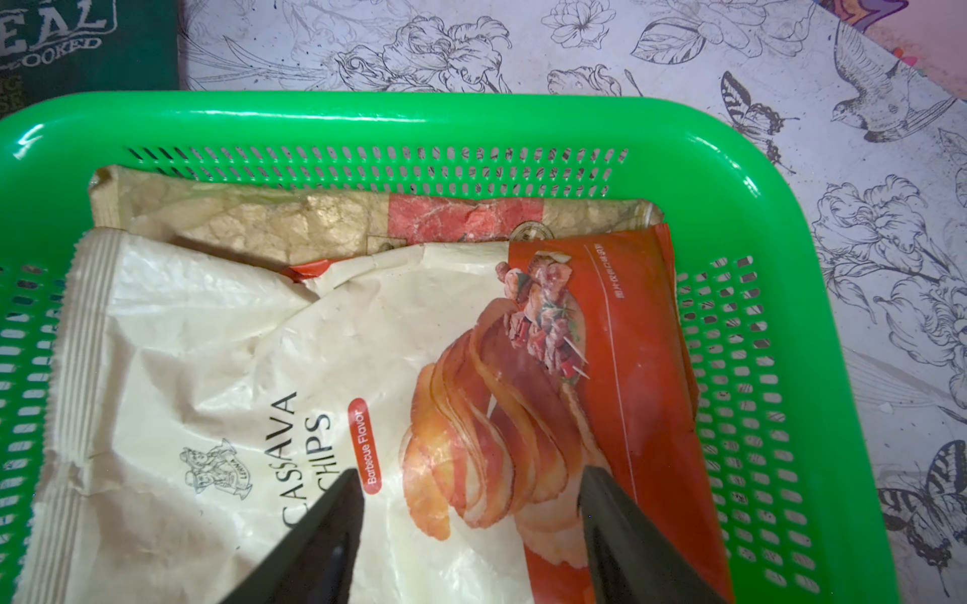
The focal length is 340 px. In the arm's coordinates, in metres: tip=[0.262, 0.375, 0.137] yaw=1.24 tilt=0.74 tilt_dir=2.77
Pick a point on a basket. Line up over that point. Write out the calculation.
Basket: at (461, 145)
Where the gripper would land: (472, 458)
Gap right in the picture: about -0.007 m
Gap up in the picture: about 0.132 m
Picture right, in the arm's axes = (cos(yaw), sin(yaw)) = (cos(1.24), sin(1.24)) = (0.325, 0.946)
Picture up, in the arm's axes = (-sin(yaw), cos(yaw)) = (-0.946, 0.325)
Move = gap right * picture right + gap up * picture up = -0.007 * (0.325, 0.946) + 0.132 * (-0.946, 0.325) = (-0.127, 0.036) m
New position = tip + move = (0.262, 0.375) + (-0.127, 0.036) = (0.135, 0.411) m
Length of the move = sqrt((-0.127)^2 + 0.036^2) = 0.132 m
Lined up already (within 0.02 m)? 0.132 >= 0.02, so no
